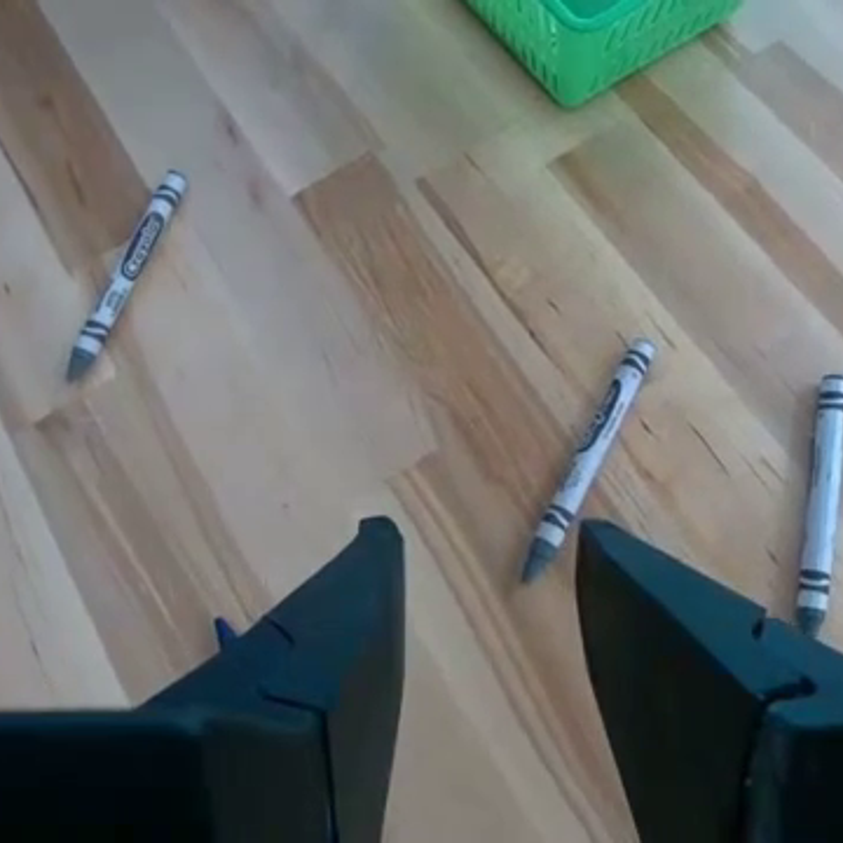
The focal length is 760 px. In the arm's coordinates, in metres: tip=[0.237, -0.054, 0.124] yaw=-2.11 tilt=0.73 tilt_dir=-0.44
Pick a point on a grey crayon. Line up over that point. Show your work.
Grey crayon: at (167, 197)
Going straight down, the gripper lands at: (501, 638)
Error right in the picture ~ -0.125 m
Error up in the picture ~ 0.165 m
Picture right, in the arm's axes = (cos(yaw), sin(yaw)) = (cos(-2.11), sin(-2.11)) = (-0.513, -0.858)
Picture up, in the arm's axes = (-sin(yaw), cos(yaw)) = (0.858, -0.513)
Move = error right * picture right + error up * picture up = -0.125 * (-0.513, -0.858) + 0.165 * (0.858, -0.513) = (0.206, 0.023) m
Goal = tip + move = (0.237, -0.054) + (0.206, 0.023) = (0.443, -0.031) m
Distance to move = sqrt(0.206**2 + 0.023**2) = 0.207 m
Already lined up (within 0.02 m)? 0.207 >= 0.02, so no
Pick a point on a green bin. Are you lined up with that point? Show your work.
Green bin: at (584, 43)
Going straight down, the gripper lands at: (501, 638)
Error right in the picture ~ 0.034 m
Error up in the picture ~ 0.188 m
Picture right, in the arm's axes = (cos(yaw), sin(yaw)) = (cos(-2.11), sin(-2.11)) = (-0.513, -0.858)
Picture up, in the arm's axes = (-sin(yaw), cos(yaw)) = (0.858, -0.513)
Move = error right * picture right + error up * picture up = 0.034 * (-0.513, -0.858) + 0.188 * (0.858, -0.513) = (0.144, -0.126) m
Goal = tip + move = (0.237, -0.054) + (0.144, -0.126) = (0.381, -0.180) m
Distance to move = sqrt(0.144**2 + (-0.126)**2) = 0.191 m
Lined up (within 0.02 m)? 0.191 >= 0.02, so no
